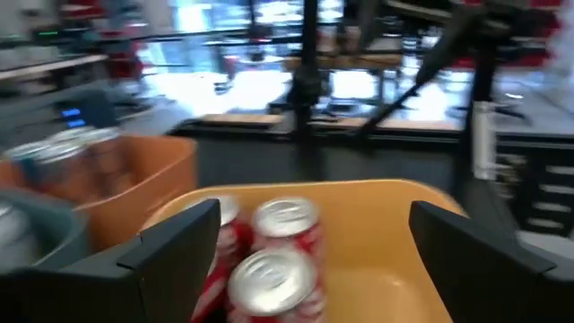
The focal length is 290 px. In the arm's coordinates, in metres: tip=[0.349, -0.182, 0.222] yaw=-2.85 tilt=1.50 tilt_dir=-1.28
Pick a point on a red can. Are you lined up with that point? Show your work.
Red can: pixel (212, 297)
Going straight down, the gripper lands: below the image
Gap right in the image ≈ -0.082 m
Gap up in the image ≈ 0.091 m
Image right, in the arm's axes = (cos(yaw), sin(yaw)) = (cos(-2.85), sin(-2.85)) = (-0.958, -0.287)
Image up, in the arm's axes = (-sin(yaw), cos(yaw)) = (0.287, -0.958)
Move = gap right · image right + gap up · image up = -0.082 · (-0.958, -0.287) + 0.091 · (0.287, -0.958) = (0.105, -0.064) m
Goal = tip + move = (0.349, -0.182) + (0.105, -0.064) = (0.454, -0.246) m
Distance to move = √(0.105² + (-0.064)²) = 0.123 m
Lined up (within 0.02 m)? 0.123 ≥ 0.02, so no
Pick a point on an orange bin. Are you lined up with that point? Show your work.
Orange bin: pixel (160, 155)
Going straight down, the gripper lands: below the image
Gap right in the image ≈ -0.225 m
Gap up in the image ≈ 0.342 m
Image right, in the arm's axes = (cos(yaw), sin(yaw)) = (cos(-2.85), sin(-2.85)) = (-0.958, -0.287)
Image up, in the arm's axes = (-sin(yaw), cos(yaw)) = (0.287, -0.958)
Move = gap right · image right + gap up · image up = -0.225 · (-0.958, -0.287) + 0.342 · (0.287, -0.958) = (0.314, -0.263) m
Goal = tip + move = (0.349, -0.182) + (0.314, -0.263) = (0.663, -0.445) m
Distance to move = √(0.314² + (-0.263)²) = 0.410 m
Lined up (within 0.02 m)? 0.410 ≥ 0.02, so no
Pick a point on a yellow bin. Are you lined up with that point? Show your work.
Yellow bin: pixel (381, 291)
Going straight down, the gripper lands: below the image
Gap right in the image ≈ 0.085 m
Gap up in the image ≈ 0.141 m
Image right, in the arm's axes = (cos(yaw), sin(yaw)) = (cos(-2.85), sin(-2.85)) = (-0.958, -0.287)
Image up, in the arm's axes = (-sin(yaw), cos(yaw)) = (0.287, -0.958)
Move = gap right · image right + gap up · image up = 0.085 · (-0.958, -0.287) + 0.141 · (0.287, -0.958) = (-0.041, -0.159) m
Goal = tip + move = (0.349, -0.182) + (-0.041, -0.159) = (0.308, -0.341) m
Distance to move = √((-0.041)² + (-0.159)²) = 0.164 m
Lined up (within 0.02 m)? 0.164 ≥ 0.02, so no
